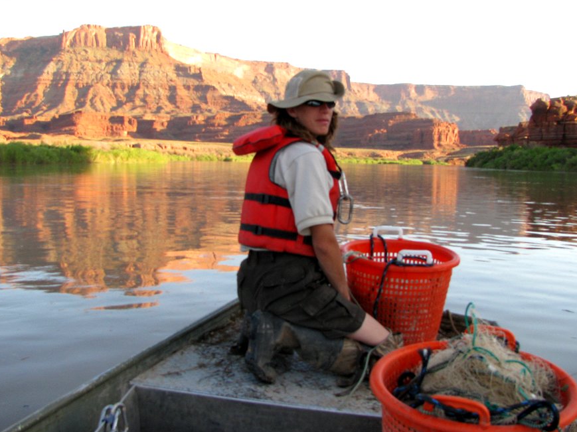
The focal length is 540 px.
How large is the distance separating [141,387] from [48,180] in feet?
67.3

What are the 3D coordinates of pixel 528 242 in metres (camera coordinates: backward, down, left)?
(-9.55, 0.47, -4.20)

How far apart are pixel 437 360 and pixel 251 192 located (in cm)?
134

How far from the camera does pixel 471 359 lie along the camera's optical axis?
86.0 inches

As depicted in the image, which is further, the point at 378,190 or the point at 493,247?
the point at 378,190

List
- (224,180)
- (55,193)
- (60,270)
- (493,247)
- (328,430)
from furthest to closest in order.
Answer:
(224,180) > (55,193) > (493,247) > (60,270) > (328,430)

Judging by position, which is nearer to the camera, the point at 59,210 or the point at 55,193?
the point at 59,210

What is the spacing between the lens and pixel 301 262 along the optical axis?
2928 millimetres

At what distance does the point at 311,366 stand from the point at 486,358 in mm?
1380

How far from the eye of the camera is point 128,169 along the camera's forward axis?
33.4 m

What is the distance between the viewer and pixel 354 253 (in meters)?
3.45

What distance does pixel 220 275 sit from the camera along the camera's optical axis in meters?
6.81

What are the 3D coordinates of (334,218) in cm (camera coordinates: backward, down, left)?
(-300, 1, -26)

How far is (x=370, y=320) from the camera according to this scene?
301 centimetres

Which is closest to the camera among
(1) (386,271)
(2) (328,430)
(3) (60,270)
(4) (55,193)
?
(2) (328,430)

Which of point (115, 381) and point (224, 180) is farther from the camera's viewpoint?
point (224, 180)

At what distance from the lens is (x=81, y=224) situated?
411 inches

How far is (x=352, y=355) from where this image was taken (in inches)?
117

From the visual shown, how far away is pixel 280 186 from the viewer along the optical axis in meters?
2.89

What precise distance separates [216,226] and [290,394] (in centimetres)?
806

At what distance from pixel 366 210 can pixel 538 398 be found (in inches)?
467

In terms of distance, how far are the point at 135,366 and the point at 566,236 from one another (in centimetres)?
953

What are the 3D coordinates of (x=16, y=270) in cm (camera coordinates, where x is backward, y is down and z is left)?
(-679, 69, 343)
